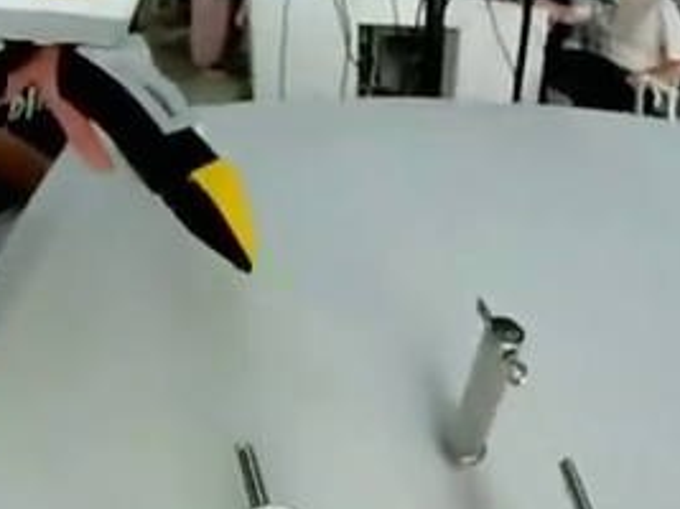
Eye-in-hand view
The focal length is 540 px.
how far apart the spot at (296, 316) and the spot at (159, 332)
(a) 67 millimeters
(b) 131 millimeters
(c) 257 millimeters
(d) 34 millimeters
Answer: a
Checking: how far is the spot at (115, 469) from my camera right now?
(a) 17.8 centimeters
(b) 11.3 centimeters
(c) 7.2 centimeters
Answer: a
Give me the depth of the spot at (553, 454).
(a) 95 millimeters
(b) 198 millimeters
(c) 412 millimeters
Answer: b
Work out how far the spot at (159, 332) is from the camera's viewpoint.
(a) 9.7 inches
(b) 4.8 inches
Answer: a
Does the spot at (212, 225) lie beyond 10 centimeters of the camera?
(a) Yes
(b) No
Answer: a
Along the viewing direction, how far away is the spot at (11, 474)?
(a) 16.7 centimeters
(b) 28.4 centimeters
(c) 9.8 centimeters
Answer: a
